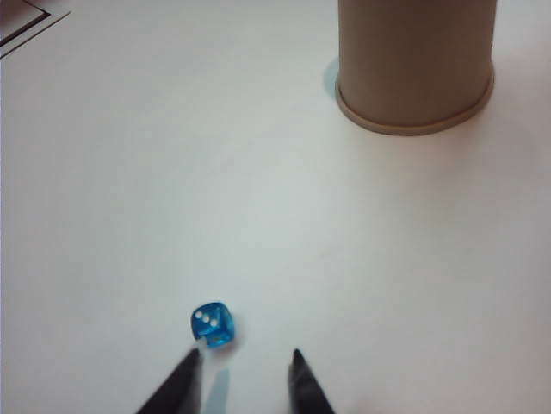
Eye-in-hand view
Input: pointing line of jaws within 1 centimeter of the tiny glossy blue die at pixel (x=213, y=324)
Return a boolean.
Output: false
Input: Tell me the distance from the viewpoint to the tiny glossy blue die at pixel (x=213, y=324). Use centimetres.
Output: 12.9 centimeters
